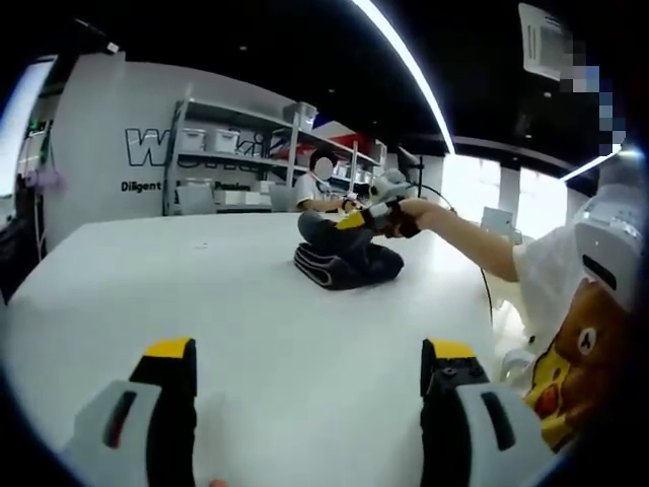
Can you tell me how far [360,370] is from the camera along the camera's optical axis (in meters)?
0.17

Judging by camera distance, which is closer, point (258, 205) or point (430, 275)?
point (430, 275)

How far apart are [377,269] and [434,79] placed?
382.8cm

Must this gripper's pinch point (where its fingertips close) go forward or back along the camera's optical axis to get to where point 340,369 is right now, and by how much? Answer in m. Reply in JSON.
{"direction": "forward", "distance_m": 0.041}

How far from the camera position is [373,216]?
37.8cm

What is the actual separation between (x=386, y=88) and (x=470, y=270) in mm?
3858

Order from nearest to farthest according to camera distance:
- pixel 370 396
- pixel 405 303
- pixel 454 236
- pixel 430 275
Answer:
pixel 370 396
pixel 405 303
pixel 454 236
pixel 430 275

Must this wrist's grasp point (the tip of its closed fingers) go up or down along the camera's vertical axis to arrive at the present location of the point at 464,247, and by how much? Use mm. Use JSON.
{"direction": "up", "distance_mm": 46}

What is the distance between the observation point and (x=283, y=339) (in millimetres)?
200

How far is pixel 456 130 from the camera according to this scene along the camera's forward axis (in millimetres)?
3971

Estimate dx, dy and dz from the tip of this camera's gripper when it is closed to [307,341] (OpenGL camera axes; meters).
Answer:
(-0.010, -0.047, -0.077)

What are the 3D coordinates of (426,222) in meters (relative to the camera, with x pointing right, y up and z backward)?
(0.211, 0.044, -0.384)

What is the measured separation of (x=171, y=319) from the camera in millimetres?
189

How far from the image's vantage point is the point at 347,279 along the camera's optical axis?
0.34 meters

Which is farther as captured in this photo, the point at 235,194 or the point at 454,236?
the point at 235,194

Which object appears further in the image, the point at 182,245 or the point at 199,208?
the point at 199,208

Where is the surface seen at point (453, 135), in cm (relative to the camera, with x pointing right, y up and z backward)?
(356.9, 291.7, -431.4)

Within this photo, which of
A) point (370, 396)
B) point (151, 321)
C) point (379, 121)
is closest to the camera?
point (370, 396)

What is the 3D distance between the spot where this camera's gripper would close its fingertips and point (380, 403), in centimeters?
8.8

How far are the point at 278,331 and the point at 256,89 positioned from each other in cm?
359.9

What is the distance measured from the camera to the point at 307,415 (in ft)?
0.38

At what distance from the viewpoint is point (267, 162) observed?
2.36m

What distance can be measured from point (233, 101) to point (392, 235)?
3.16m

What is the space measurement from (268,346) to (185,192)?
1505mm

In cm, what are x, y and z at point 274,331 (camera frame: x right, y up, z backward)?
(-4.8, -9.2, -21.1)

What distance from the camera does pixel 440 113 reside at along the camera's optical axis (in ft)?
8.82

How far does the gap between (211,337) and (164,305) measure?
91 mm
